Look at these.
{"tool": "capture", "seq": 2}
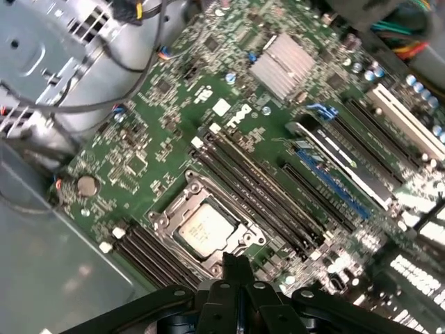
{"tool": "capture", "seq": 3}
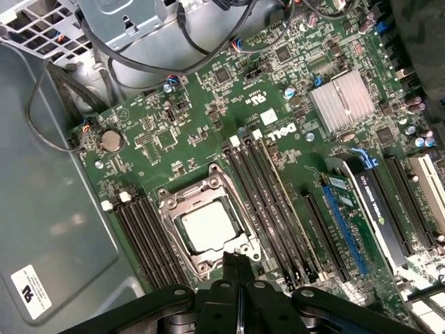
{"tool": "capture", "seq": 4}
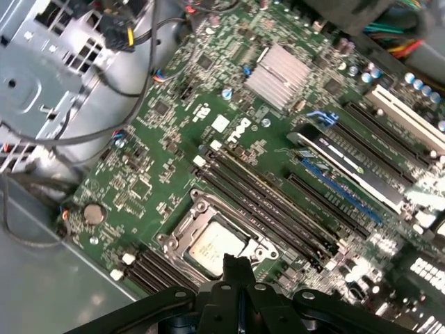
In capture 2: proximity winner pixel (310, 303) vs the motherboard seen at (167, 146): pixel (310, 303)
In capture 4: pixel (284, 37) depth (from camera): 9.9 inches
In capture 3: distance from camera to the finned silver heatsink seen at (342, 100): 9.7 inches
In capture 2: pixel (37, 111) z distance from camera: 11.2 inches
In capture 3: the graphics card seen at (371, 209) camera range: 7.5 inches
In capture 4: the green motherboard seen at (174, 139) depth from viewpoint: 10.5 inches
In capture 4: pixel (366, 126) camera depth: 9.8 inches
